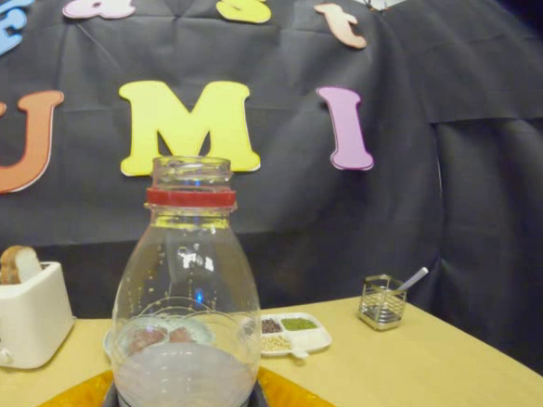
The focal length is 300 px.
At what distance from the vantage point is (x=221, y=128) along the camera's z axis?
0.757 meters

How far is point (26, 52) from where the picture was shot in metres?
0.567

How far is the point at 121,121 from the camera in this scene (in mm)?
656

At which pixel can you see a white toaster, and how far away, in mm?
(21, 315), 290 mm

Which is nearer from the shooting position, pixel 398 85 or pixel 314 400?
pixel 314 400

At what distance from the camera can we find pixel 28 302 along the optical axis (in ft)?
1.003

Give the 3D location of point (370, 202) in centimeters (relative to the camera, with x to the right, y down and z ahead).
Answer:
(31.5, -1.5, 92.5)

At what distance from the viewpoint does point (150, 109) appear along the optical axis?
690mm

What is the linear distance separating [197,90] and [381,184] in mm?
633

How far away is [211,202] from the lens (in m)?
0.094

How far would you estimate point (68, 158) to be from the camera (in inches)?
23.32

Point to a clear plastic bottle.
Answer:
[186, 347]

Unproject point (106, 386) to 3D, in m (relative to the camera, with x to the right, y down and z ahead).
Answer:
(-0.066, 0.089, 0.092)

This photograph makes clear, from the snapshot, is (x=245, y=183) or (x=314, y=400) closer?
(x=314, y=400)

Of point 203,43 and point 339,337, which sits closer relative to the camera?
point 339,337

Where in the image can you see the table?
[441, 393]

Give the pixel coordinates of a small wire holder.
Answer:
(382, 302)

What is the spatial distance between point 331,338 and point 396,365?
0.469 ft

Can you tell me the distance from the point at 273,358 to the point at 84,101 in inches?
30.64

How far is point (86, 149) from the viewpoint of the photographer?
61.3 cm

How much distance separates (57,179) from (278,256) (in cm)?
59.5
